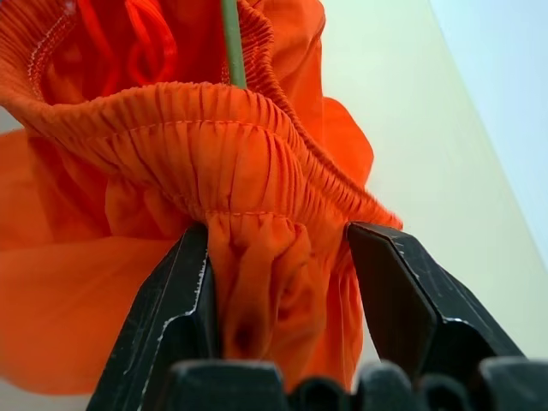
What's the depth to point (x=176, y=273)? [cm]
About 6.4 centimeters.
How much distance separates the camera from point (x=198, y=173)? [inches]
I'd estimate 2.8 inches.
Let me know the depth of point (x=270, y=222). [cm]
Its depth is about 7.1 centimeters.
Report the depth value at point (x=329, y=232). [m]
The camera is 0.096 meters from point (x=329, y=232).
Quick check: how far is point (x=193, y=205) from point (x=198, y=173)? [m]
Roughly 0.008 meters in a straight line.
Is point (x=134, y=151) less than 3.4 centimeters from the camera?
no
